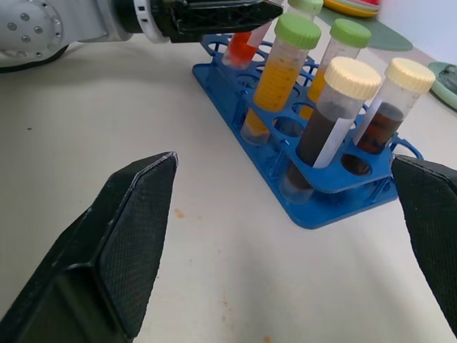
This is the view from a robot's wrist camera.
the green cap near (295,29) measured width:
0.034 m
